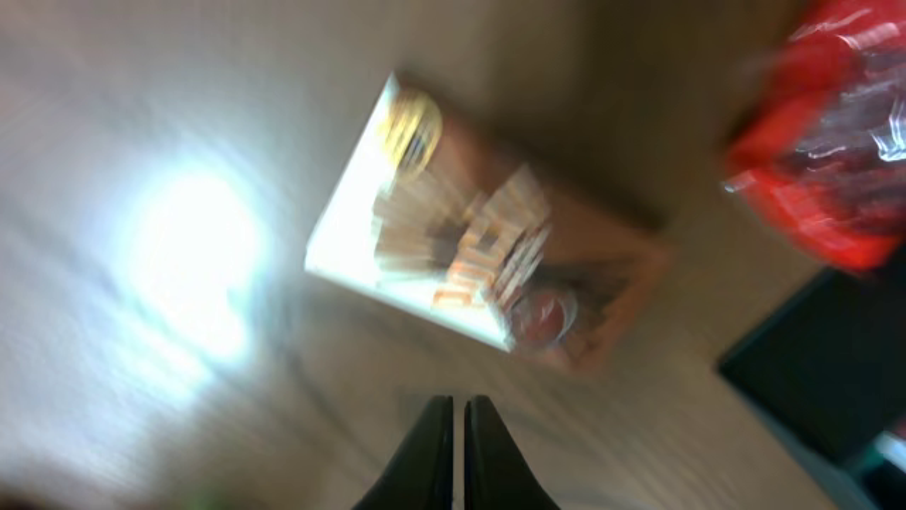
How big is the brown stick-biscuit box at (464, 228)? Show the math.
Real size ≈ 14.5 cm
Opposite edges: (347, 171), (635, 312)
Size in the image = √((635 - 347)² + (312 - 171)²) = 321 px
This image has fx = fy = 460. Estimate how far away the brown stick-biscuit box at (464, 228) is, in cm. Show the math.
Distance = focal length · real size / size in the image = 460 · 14.5 / 321 = 20.8 cm
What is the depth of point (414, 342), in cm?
23.1
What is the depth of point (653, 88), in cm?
21.0
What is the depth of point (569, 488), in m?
0.280
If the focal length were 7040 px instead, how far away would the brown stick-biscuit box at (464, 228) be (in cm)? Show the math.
Distance = focal length · real size / size in the image = 7040 · 14.5 / 321 = 318.0 cm
